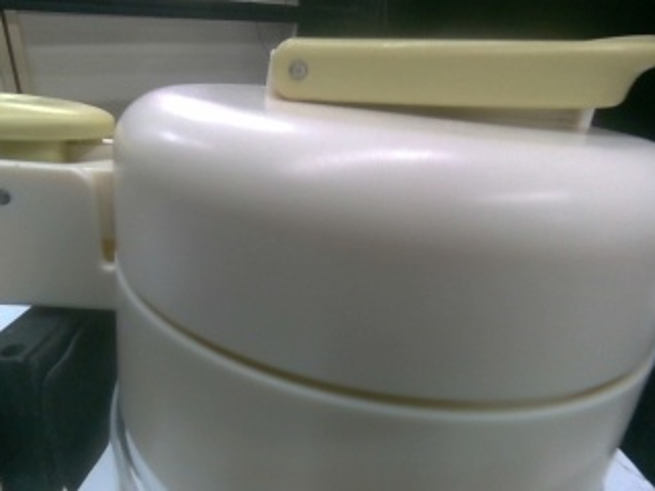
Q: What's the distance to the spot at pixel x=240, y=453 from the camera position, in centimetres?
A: 5.5cm
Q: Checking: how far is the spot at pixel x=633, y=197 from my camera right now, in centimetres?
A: 4.7cm
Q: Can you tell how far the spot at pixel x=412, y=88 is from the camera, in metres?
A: 0.058m
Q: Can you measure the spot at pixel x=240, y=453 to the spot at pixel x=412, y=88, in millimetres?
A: 51mm
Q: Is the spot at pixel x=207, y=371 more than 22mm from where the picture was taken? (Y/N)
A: Y
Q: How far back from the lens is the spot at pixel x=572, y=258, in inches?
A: 1.7in
